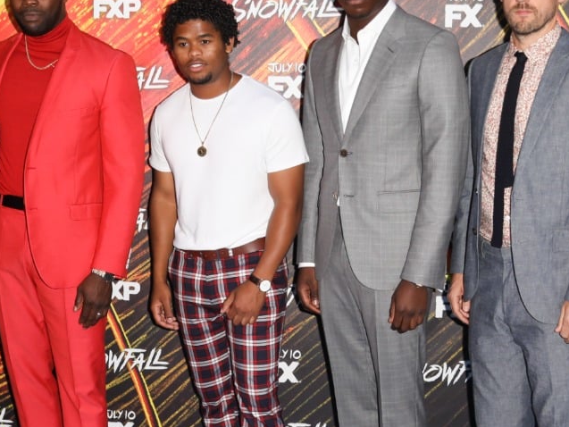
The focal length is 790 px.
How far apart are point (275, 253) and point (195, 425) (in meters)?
1.22

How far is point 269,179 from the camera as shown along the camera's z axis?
8.83 feet

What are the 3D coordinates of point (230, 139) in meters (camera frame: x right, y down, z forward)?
(-0.19, -0.25, 2.67)

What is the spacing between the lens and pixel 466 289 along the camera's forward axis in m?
2.66

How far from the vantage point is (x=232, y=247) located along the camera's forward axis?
2700mm

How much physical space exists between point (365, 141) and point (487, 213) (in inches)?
17.7

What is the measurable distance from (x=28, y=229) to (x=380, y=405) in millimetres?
1340

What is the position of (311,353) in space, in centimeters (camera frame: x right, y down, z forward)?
(11, 61, 348)

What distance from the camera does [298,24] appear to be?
3.32 m

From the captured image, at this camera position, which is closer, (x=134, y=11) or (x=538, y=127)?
(x=538, y=127)

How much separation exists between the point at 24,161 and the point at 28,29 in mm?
464

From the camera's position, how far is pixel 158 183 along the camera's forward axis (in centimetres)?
285

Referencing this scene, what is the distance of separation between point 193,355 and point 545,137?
4.55 ft

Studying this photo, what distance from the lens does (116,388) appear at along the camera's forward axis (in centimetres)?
350

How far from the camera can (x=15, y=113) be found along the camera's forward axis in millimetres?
2703

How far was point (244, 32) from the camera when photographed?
10.9 ft

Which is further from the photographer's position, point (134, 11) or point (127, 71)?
point (134, 11)

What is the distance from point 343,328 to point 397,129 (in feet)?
2.28

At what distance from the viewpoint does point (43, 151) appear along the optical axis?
2.63 m

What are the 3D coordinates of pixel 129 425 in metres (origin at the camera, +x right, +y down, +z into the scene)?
(-0.70, 0.96, 3.50)
